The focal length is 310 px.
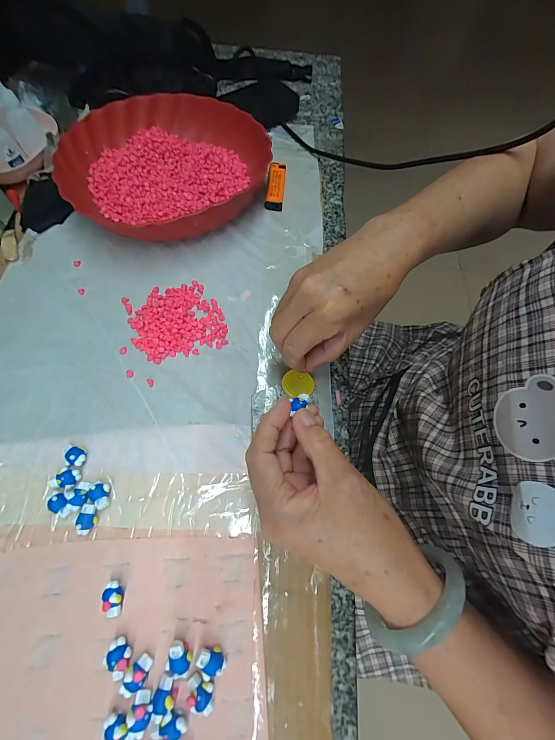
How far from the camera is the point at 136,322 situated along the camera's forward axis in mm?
322

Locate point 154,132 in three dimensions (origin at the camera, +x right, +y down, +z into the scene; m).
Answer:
(-0.173, -0.333, 0.430)

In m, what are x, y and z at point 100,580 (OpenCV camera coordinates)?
(-0.134, 0.159, 0.231)

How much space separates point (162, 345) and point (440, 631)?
0.297m

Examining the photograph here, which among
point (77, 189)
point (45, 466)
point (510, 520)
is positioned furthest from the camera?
point (77, 189)

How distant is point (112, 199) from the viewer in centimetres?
38.1

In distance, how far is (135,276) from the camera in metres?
0.348

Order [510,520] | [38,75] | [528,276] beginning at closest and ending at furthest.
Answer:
1. [510,520]
2. [528,276]
3. [38,75]

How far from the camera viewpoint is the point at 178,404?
0.289 meters

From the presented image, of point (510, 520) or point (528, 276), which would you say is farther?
point (528, 276)

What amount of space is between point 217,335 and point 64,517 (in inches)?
7.91

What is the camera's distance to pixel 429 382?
28.9 cm

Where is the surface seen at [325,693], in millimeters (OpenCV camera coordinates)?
(34, 225, 214)

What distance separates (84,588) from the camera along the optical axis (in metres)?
0.230

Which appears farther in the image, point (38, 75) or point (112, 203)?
point (38, 75)

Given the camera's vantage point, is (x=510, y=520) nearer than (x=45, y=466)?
Yes

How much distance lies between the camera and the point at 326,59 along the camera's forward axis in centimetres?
59.7

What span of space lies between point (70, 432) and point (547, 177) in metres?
0.478

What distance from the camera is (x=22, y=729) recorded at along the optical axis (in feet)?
0.656

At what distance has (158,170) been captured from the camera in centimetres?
41.0

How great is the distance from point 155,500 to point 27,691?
13.6cm

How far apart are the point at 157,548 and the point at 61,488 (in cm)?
9.2

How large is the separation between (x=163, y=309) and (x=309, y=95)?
50.6 centimetres
